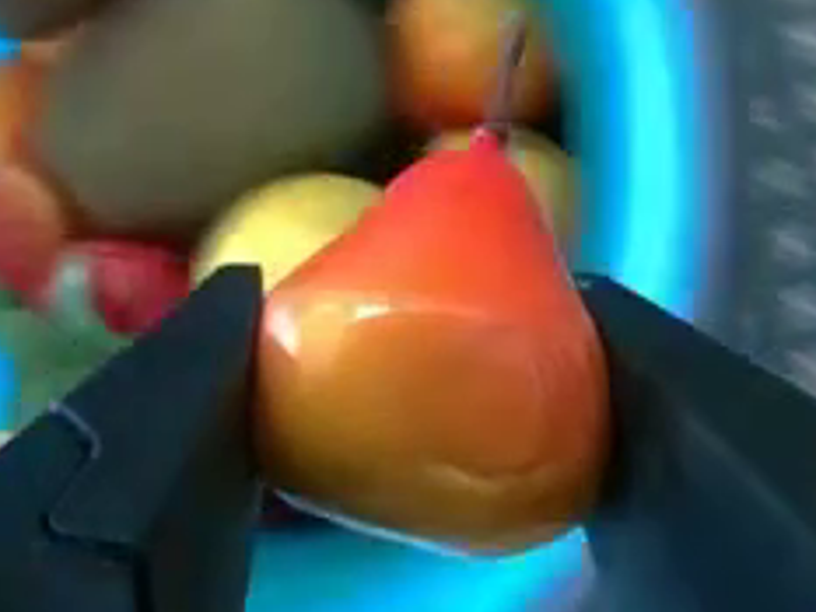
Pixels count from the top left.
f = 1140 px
Q: How much jaw opening does the small orange-red pear-shaped fruit at x=429, y=358 require?
A: 2.7 cm
Q: What's the camera depth reading for the small orange-red pear-shaped fruit at x=429, y=358?
A: 7.8 cm
